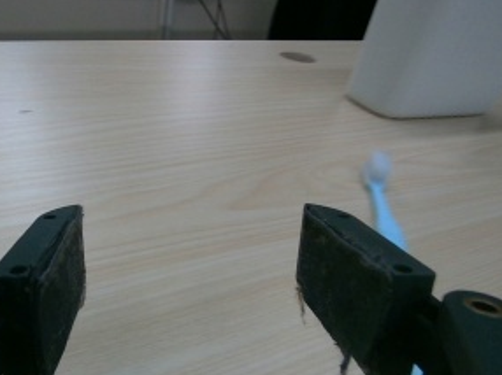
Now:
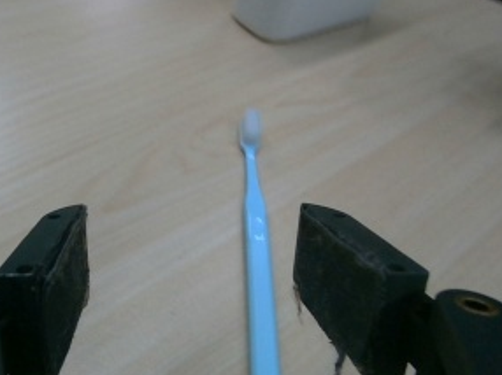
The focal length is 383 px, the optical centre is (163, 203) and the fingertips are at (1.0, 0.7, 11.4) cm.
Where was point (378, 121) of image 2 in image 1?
out of view
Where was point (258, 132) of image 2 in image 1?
[385, 174]
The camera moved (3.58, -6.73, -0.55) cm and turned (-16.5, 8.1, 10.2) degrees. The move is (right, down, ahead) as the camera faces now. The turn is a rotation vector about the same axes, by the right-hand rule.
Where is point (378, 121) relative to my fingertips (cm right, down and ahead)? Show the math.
Same point in image 1: out of view, so can't triangulate
Estimated depth ≈ 28.5 cm
Right of the camera = (x − centre x) × depth / focal length = (378 − 163) × 28.5 / 383 = 16.0 cm
Down from the camera = (y − centre y) × depth / focal length = (121 − 203) × 28.5 / 383 = -6.1 cm
From the fingertips = (right, down, depth) − fingertips = (16.0, -6.1, 28.5) − (1.0, 0.7, 11.4) = (15.0, -6.8, 17.1) cm
Is that point where the fingertips would close? no
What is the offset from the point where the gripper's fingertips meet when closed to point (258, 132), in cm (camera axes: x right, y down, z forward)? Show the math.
Same point in image 1: (385, 174)
Lens distortion: small
Corrected for the turn = (385, 174) rotated by (16.5, -8.1, -10.2) degrees = (313, 28)
Shift in y = 28 − 132 = -104 px
Pixels from centre = 28 − 203 = -175 px
Depth = (focal length × move down − pixels from centre × move ahead) / shift = (383 × (-6.73) − (-175) × (-0.55)) / (-104) = (-2577.59 − 96.25) / (-104) = -2673.84 / (-104) = 25.7 cm
Right of the camera = (x − centre x) × depth / focal length = (258 − 163) × 25.7 / 383 = 6.4 cm
Down from the camera = (y − centre y) × depth / focal length = (132 − 203) × 25.7 / 383 = -4.8 cm
From the fingertips = (right, down, depth) − fingertips = (6.4, -4.8, 25.7) − (1.0, 0.7, 11.4) = (5.4, -5.5, 14.3) cm
Is that point where the fingertips would close? no
